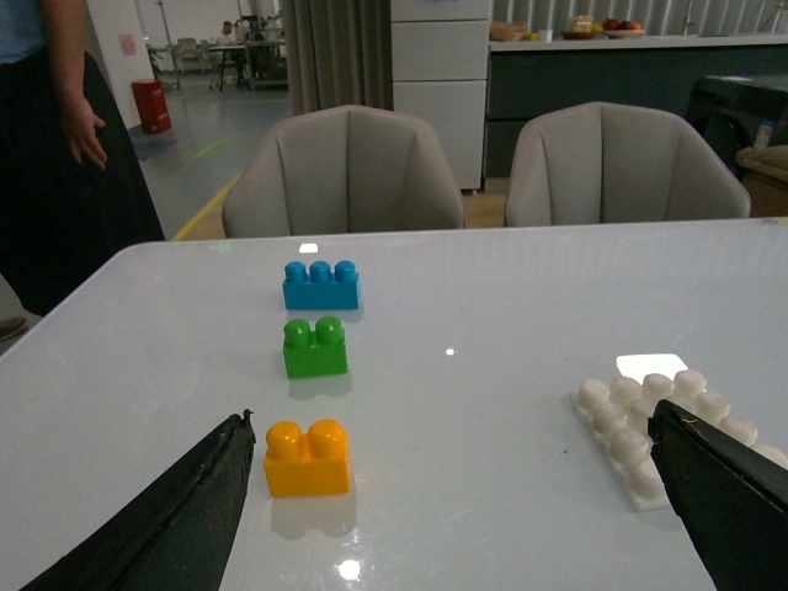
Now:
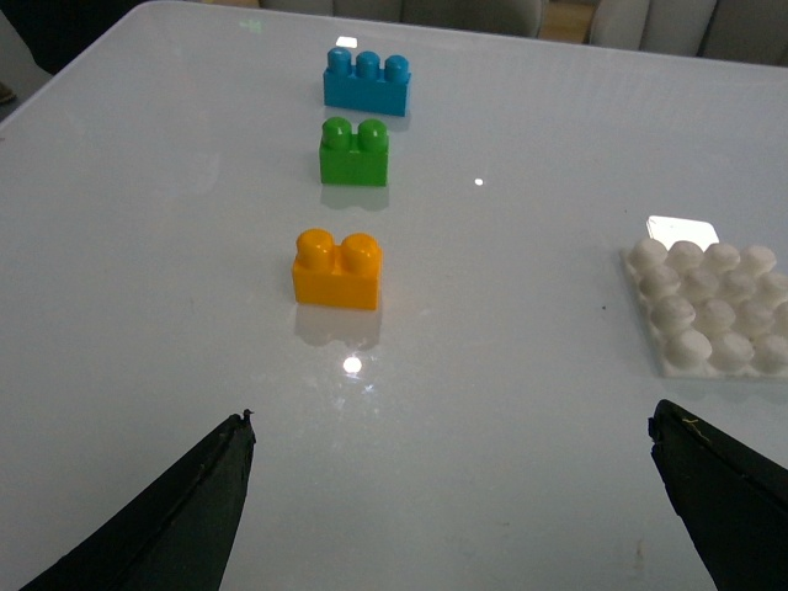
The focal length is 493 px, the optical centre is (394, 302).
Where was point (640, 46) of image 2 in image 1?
[552, 220]
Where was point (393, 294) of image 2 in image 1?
[364, 473]
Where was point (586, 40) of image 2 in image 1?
[505, 222]
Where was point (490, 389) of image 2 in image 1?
[471, 555]
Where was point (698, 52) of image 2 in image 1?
[601, 217]
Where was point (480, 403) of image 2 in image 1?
[464, 571]
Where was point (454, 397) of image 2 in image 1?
[437, 569]
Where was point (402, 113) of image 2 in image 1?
[355, 306]
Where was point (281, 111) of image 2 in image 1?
[248, 320]
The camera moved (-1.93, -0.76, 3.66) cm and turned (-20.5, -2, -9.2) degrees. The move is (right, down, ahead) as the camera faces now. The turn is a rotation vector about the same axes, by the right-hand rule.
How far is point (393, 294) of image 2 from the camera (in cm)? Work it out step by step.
Same point in image 1: (364, 473)
Lens distortion: small
Corrected for the turn = (364, 473) rotated by (20.5, 2, 9.2) degrees = (371, 286)
Disparity in x = 371 - 393 = -22 px
Pixels from centre = 371 - 394 = -23 px
Depth = (focal length * move right - pixels from centre * move ahead) / disparity = (493 * (-1.93) - (-23) * 3.66) / (-22) = (-951.49 - (-84.18)) / (-22) = -867.31 / (-22) = 39.4 cm
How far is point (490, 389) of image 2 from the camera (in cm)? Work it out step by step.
Same point in image 1: (471, 555)
Lens distortion: small
Corrected for the turn = (471, 555) rotated by (20.5, 2, 9.2) degrees = (456, 370)
Disparity in x = 456 - 490 = -34 px
Pixels from centre = 456 - 394 = 62 px
Depth = (focal length * move right - pixels from centre * move ahead) / disparity = (493 * (-1.93) - 62 * 3.66) / (-34) = (-951.49 - 226.92) / (-34) = -1178.41 / (-34) = 34.7 cm
